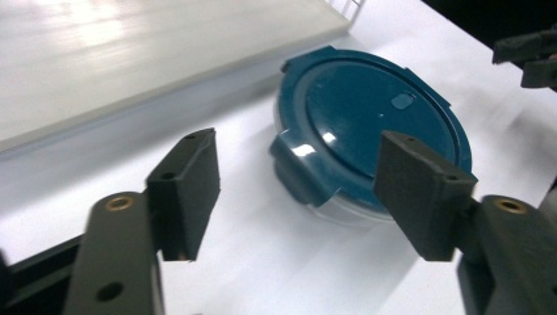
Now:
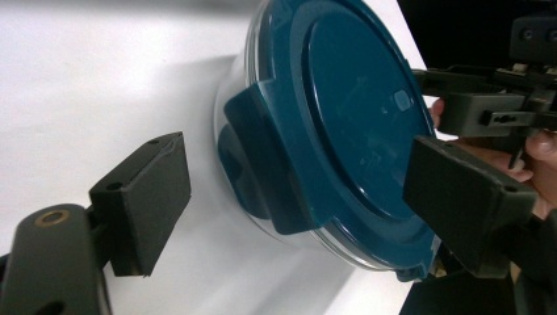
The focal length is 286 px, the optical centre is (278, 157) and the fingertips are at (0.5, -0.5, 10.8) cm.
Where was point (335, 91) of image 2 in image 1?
[332, 118]
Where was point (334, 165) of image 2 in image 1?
[343, 163]
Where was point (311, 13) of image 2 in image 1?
[309, 80]
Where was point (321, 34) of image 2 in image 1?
[317, 89]
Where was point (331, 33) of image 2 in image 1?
[326, 84]
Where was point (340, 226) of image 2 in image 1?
[358, 199]
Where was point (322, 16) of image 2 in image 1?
[317, 77]
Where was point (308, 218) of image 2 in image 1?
[325, 194]
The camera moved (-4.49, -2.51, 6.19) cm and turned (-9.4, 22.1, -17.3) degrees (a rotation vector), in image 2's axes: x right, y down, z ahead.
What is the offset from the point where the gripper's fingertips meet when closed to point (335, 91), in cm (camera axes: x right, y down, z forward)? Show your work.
Same point in image 1: (332, 118)
Lens distortion: small
Corrected for the turn = (332, 118) rotated by (9.4, -22.1, 17.3) degrees = (239, 71)
Disparity in x = 239 − 335 = -96 px
Pixels from centre = 239 − 278 = -39 px
Depth = (focal length × move right − pixels from centre × move ahead) / disparity = (286 × (-4.49) − (-39) × 6.19) / (-96) = (-1284.14 − (-241.41)) / (-96) = -1042.73 / (-96) = 10.9 cm
Right of the camera = (x − centre x) × depth / focal length = (335 − 278) × 10.9 / 286 = 2.2 cm
Down from the camera = (y − centre y) × depth / focal length = (91 − 157) × 10.9 / 286 = -2.5 cm
Offset = (right, down, depth) − fingertips = (2.2, -2.5, 10.9) − (0.5, -0.5, 10.8) = (1.7, -2.0, 0.1) cm
Between the fingers? no
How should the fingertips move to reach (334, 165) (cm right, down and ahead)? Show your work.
Same point in image 1: (343, 163)
Lens distortion: small
Corrected for the turn = (343, 163) rotated by (9.4, -22.1, 17.3) degrees = (235, 118)
Disparity in x = 235 − 334 = -99 px
Pixels from centre = 235 − 278 = -43 px
Depth = (focal length × move right − pixels from centre × move ahead) / disparity = (286 × (-4.49) − (-43) × 6.19) / (-99) = (-1284.14 − (-266.17)) / (-99) = -1017.97 / (-99) = 10.3 cm
Right of the camera = (x − centre x) × depth / focal length = (334 − 278) × 10.3 / 286 = 2.0 cm
Down from the camera = (y − centre y) × depth / focal length = (165 − 157) × 10.3 / 286 = 0.3 cm
Offset = (right, down, depth) − fingertips = (2.0, 0.3, 10.3) − (0.5, -0.5, 10.8) = (1.5, 0.8, -0.5) cm
Between the fingers? yes
